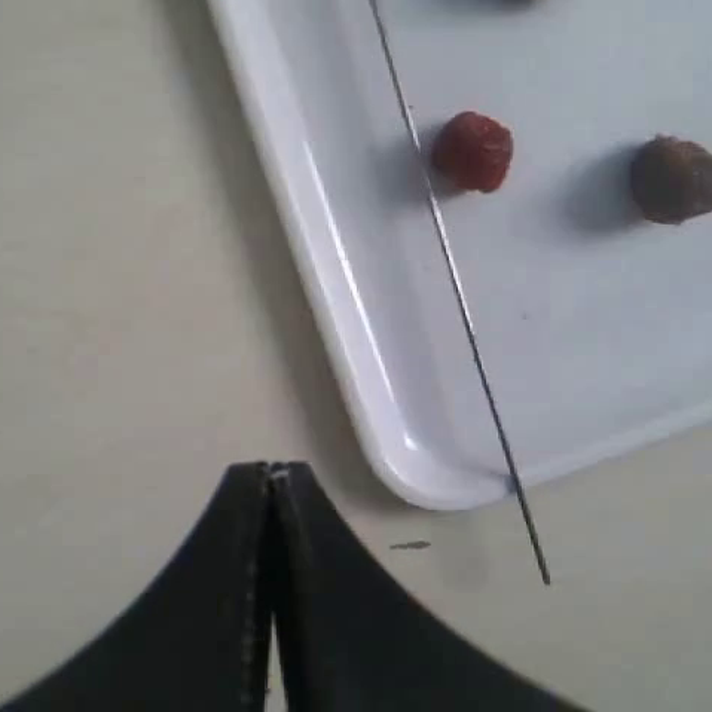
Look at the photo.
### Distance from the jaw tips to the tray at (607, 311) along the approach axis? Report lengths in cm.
13.6 centimeters

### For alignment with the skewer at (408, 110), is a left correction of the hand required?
nope

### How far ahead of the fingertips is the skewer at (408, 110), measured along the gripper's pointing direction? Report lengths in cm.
15.2 centimeters

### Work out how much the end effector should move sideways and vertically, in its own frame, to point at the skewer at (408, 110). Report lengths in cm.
right by 4.7 centimeters; up by 5.2 centimeters

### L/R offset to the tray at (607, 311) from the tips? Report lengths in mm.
right by 116 millimeters

